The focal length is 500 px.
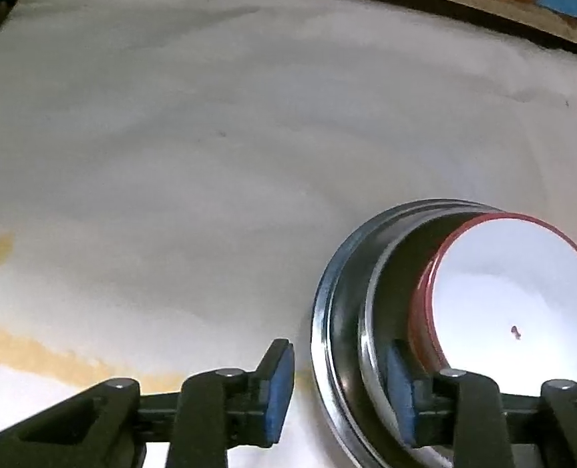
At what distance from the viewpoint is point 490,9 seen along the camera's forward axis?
0.353 meters

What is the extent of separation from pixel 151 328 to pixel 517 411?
0.161 meters

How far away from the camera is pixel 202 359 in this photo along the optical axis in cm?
20.9

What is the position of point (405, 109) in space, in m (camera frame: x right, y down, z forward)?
(0.078, -0.085, 0.327)

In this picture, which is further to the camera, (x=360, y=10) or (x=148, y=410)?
(x=360, y=10)

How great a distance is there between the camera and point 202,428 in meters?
0.081

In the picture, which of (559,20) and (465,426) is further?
(559,20)

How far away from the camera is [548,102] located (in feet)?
1.220

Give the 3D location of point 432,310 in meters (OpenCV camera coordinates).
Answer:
(0.050, 0.027, 0.171)

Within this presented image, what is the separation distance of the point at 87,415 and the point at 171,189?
17.6cm

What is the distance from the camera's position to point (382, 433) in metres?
0.169

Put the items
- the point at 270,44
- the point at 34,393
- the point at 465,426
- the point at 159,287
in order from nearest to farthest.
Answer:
1. the point at 465,426
2. the point at 34,393
3. the point at 159,287
4. the point at 270,44

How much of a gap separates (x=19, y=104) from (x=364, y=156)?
0.680ft

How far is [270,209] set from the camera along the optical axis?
0.852 ft

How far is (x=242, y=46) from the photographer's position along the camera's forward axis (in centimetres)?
33.2

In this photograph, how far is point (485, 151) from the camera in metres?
0.320

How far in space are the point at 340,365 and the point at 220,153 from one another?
0.143 m

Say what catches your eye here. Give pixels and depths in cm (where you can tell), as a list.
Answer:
- steel bowl (377, 287)
- steel plate (327, 361): 18.2 cm
- red-rimmed white mug (518, 302)
